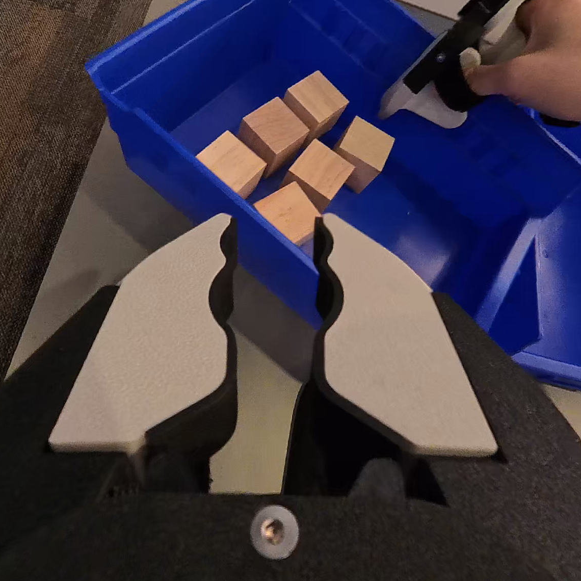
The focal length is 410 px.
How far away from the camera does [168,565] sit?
0.05 metres

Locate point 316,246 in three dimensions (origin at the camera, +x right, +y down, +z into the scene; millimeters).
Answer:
(8, -15, 125)

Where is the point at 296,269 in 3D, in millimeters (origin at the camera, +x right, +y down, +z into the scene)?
(3, -15, 235)

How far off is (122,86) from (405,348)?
24.3 centimetres

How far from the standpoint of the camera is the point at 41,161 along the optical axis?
3.467 ft

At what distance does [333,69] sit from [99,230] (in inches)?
10.10

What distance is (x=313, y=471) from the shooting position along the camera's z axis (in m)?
0.36

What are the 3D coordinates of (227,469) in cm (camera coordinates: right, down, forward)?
(-5.3, 14.1, 35.5)

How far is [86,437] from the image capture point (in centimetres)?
6.5

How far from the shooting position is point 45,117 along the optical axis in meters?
1.08

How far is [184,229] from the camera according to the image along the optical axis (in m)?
0.39

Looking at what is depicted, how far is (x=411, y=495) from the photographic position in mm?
71

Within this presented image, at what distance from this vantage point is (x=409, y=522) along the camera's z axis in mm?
55

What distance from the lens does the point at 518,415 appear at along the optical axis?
0.238 ft
